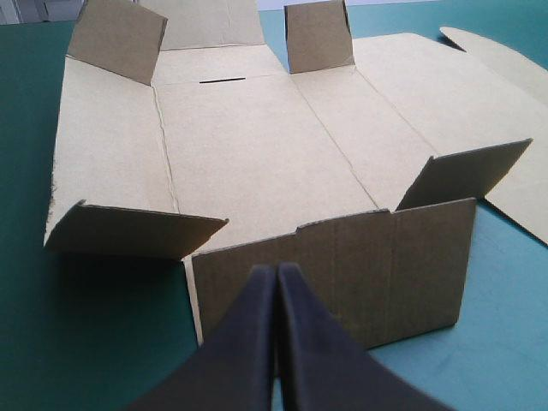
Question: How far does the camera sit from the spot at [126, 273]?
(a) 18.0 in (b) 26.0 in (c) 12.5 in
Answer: (c)

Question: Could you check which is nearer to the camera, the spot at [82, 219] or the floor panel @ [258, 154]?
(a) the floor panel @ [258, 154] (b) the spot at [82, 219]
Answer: (b)

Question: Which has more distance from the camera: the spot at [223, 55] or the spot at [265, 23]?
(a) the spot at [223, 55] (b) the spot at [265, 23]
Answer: (b)

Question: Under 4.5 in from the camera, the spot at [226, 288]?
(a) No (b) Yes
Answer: (a)

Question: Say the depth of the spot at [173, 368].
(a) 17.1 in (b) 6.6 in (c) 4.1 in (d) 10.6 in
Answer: (d)

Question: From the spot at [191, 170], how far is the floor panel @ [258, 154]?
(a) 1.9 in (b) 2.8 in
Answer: (b)

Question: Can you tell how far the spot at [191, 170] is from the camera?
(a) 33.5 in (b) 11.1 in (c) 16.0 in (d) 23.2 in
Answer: (c)

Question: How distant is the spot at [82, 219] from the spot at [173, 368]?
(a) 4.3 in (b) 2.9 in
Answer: (a)

